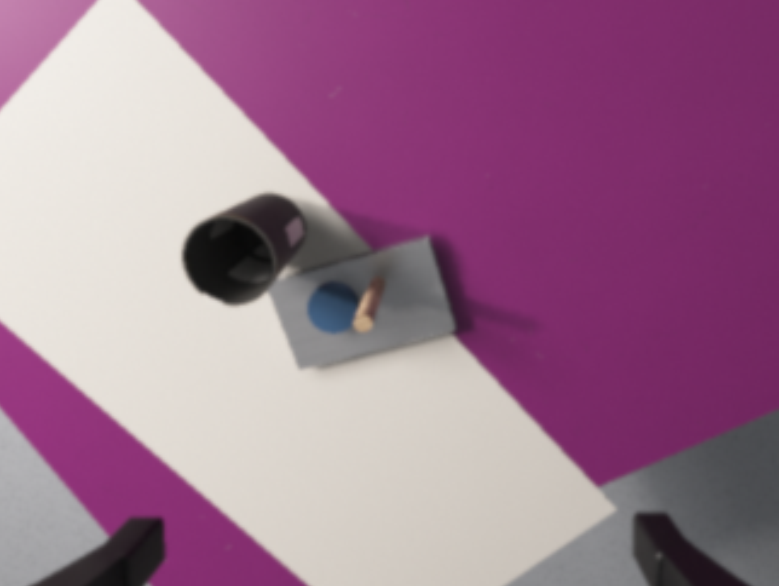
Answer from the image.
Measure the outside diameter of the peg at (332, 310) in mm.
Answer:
32 mm.
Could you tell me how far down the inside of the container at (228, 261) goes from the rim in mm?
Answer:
75 mm.
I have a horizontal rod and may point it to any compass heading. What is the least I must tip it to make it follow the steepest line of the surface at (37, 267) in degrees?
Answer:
0 deg.
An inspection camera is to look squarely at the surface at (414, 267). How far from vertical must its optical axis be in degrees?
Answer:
0 deg.
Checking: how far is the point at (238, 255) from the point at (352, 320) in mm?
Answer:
81 mm.
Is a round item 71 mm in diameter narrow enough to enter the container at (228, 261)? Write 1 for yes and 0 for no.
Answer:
0
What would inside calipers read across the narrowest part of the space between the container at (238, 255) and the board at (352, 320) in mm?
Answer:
10 mm.
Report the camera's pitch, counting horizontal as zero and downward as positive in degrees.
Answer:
69 deg.
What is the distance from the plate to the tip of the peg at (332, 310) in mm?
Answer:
10 mm.
